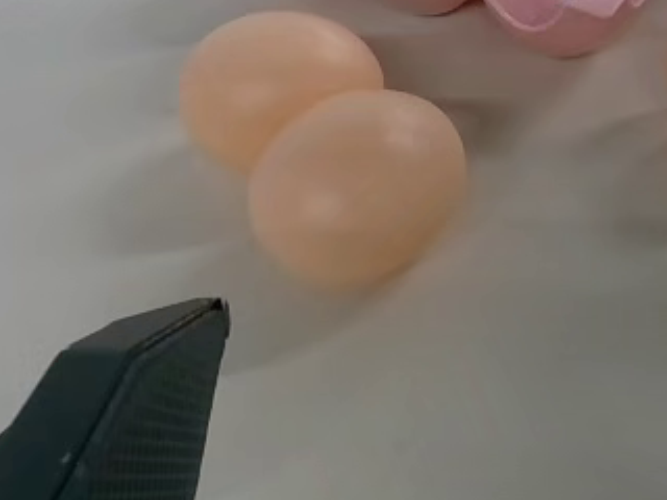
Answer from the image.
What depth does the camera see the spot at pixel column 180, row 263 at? Somewhere near 20.2 centimeters.
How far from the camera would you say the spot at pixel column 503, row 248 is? Approximately 18.0 centimeters.
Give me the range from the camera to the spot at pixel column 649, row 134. 19.6 centimeters, roughly.
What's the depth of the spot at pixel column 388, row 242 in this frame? The camera is 16.8 centimeters from the spot at pixel column 388, row 242.
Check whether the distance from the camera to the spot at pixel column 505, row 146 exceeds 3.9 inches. Yes
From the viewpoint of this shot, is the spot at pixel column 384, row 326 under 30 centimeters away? Yes
